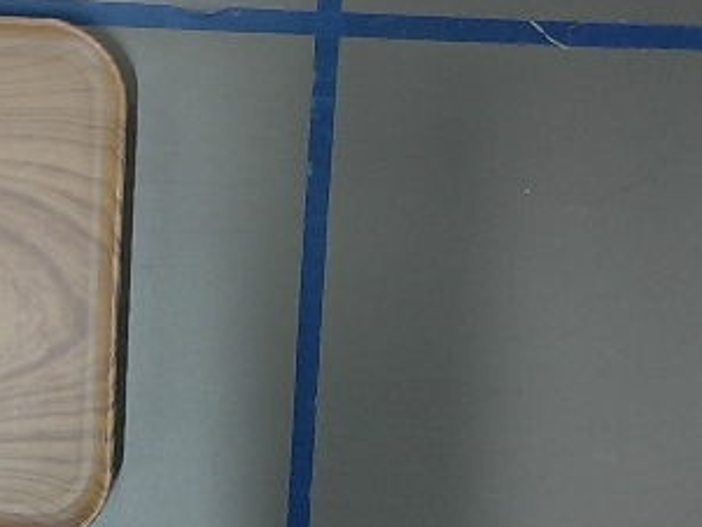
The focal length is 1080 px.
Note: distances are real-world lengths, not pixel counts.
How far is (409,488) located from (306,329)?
0.279 ft

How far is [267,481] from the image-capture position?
0.480 metres

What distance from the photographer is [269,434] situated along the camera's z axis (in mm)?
476

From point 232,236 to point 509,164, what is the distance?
0.395 feet

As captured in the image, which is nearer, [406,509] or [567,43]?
[567,43]

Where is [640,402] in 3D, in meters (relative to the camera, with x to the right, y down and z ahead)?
(0.124, 0.059, 0.496)

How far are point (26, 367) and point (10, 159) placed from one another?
8.9 centimetres

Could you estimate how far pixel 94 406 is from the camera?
460mm

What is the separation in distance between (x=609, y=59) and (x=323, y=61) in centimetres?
11.9

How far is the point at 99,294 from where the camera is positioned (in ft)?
1.477

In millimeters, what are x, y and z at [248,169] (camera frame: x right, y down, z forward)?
(-43, -39, 450)

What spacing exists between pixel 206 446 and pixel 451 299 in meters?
0.123

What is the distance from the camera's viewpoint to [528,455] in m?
0.494

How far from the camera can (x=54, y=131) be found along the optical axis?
434 mm

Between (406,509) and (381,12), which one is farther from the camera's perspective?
(406,509)

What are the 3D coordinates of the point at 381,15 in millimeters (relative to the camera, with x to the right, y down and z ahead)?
(13, -102, 445)

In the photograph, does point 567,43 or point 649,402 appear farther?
point 649,402

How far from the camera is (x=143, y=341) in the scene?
459 millimetres

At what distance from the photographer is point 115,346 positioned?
0.453 m

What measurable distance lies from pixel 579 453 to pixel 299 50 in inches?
8.45

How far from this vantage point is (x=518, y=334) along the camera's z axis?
1.581 ft
